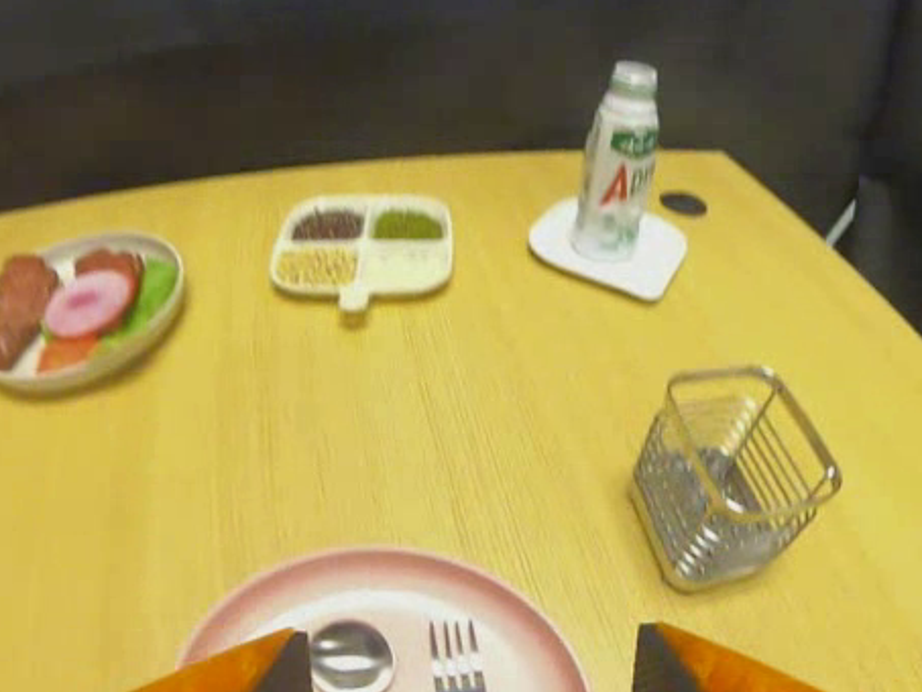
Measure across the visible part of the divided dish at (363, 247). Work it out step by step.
Actual size ≈ 14.9 cm
Edge pixels: (277, 254), (452, 254)
Apparent size = 452 - 277 = 175 px
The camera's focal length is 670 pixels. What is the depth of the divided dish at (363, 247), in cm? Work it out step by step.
Distance from the camera = focal length · actual size / apparent size = 670 · 14.9 / 175 = 57.0 cm
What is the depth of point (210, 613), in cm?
27.9
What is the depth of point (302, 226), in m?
0.575
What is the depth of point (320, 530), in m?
0.344
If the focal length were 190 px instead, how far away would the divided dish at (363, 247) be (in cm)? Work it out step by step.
Distance from the camera = focal length · actual size / apparent size = 190 · 14.9 / 175 = 16.2 cm
